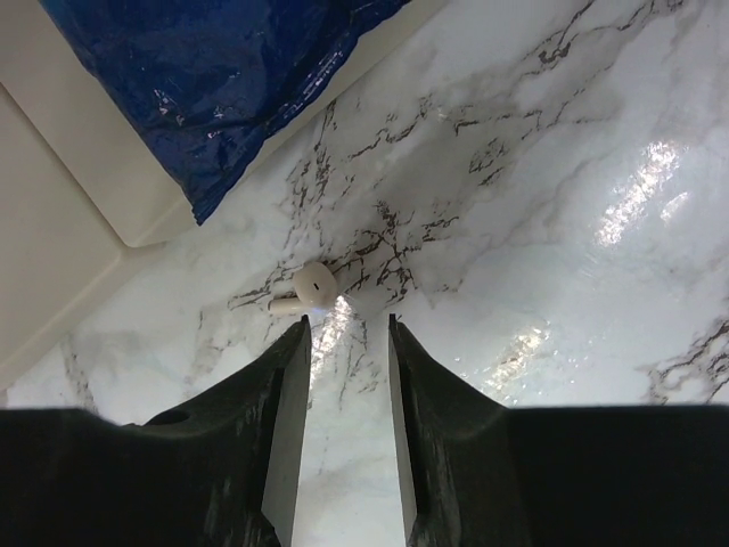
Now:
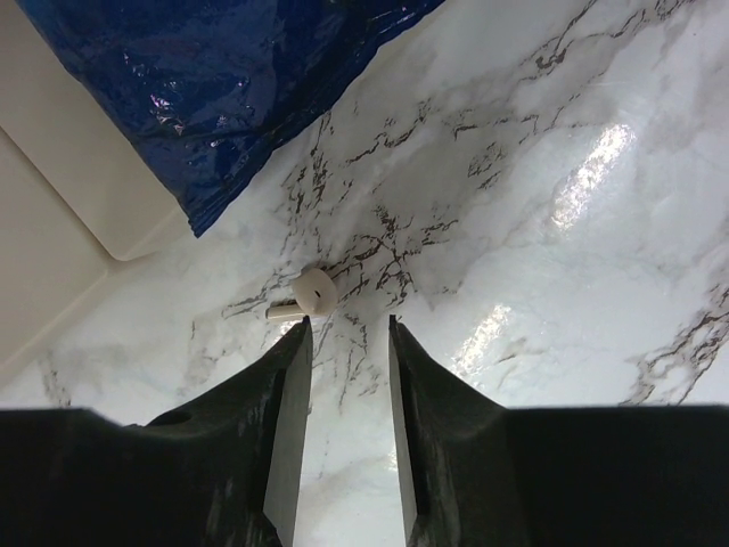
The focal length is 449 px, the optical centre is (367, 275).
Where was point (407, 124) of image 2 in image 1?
[408, 120]
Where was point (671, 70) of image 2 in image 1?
[683, 62]
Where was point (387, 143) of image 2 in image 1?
[389, 138]
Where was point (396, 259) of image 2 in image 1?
[397, 255]
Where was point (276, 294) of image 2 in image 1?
[279, 287]
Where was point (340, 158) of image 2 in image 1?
[342, 154]
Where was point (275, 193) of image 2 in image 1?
[279, 187]
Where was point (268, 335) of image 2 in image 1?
[271, 328]
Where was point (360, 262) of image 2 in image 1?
[361, 257]
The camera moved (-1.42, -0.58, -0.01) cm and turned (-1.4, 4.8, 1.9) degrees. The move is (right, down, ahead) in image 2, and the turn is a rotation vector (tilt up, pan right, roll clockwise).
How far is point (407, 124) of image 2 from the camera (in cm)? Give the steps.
In image 1: (408, 120)
Lens distortion: small
Corrected for the turn = (408, 120) rotated by (1.4, -4.8, -1.9) degrees = (365, 108)
Shift in x = 365 − 407 = -42 px
Pixels from centre = 365 − 367 = -2 px
Depth = (focal length × move right − pixels from centre × move ahead) / shift = (449 × (-1.42) − (-2) × (-0.01)) / (-42) = (-637.58 − 0.02) / (-42) = -637.6 / (-42) = 15.2 cm
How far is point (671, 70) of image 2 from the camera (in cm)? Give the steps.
In image 1: (683, 62)
Lens distortion: small
Corrected for the turn = (683, 62) rotated by (1.4, -4.8, -1.9) degrees = (626, 51)
Shift in x = 626 − 671 = -45 px
Pixels from centre = 626 − 367 = 259 px
Depth = (focal length × move right − pixels from centre × move ahead) / shift = (449 × (-1.42) − 259 × (-0.01)) / (-45) = (-637.58 − (-2.59)) / (-45) = -634.99 / (-45) = 14.1 cm
